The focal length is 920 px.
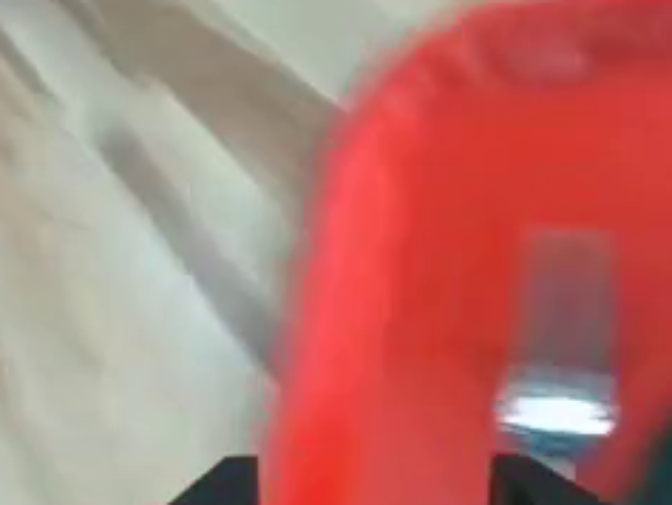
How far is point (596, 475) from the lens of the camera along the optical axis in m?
0.26

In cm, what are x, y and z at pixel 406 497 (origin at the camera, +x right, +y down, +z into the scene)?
(2.2, 7.5, 27.8)

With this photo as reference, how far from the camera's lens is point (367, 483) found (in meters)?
0.29

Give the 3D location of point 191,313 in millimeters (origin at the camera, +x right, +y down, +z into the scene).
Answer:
(-56, 24, 356)

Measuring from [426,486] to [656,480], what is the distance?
76mm

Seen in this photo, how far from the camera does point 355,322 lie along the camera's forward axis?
0.31 meters

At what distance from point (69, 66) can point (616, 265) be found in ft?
1.00

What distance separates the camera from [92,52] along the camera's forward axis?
46.9 centimetres

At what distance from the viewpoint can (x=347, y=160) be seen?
1.087 ft

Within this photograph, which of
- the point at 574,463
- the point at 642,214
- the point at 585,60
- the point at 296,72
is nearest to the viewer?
the point at 574,463

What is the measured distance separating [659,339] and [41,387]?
0.24 metres

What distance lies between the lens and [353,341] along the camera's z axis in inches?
12.24

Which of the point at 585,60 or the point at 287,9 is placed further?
the point at 287,9

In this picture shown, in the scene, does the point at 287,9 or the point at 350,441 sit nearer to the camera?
the point at 350,441

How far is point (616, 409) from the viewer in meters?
0.26

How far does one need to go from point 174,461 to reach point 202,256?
0.09m

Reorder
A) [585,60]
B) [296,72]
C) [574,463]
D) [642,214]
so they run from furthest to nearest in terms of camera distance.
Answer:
1. [296,72]
2. [585,60]
3. [642,214]
4. [574,463]

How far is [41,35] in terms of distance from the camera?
0.49m

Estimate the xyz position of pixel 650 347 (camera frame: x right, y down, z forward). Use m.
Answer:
(0.091, 0.028, 0.270)

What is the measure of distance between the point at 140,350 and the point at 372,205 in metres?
0.11

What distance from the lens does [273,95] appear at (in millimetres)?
396

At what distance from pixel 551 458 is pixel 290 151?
17.0 cm
